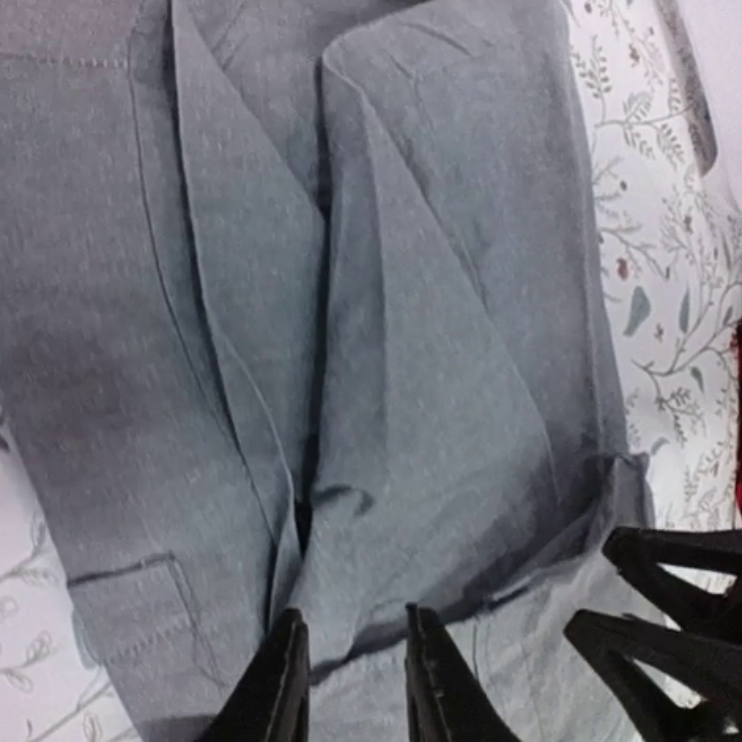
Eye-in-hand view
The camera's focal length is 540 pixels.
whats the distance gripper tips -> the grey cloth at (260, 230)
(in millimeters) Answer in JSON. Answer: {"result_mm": 101}
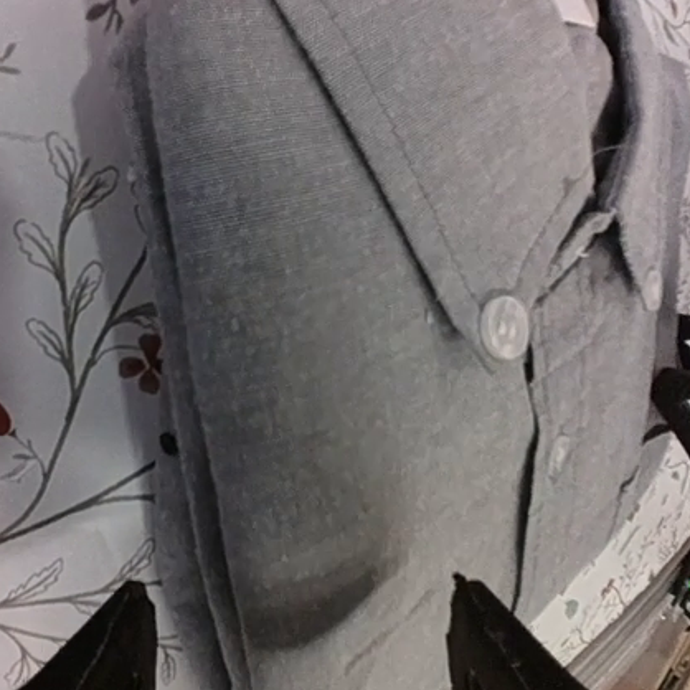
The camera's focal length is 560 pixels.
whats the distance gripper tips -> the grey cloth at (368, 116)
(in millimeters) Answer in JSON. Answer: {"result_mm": 86}
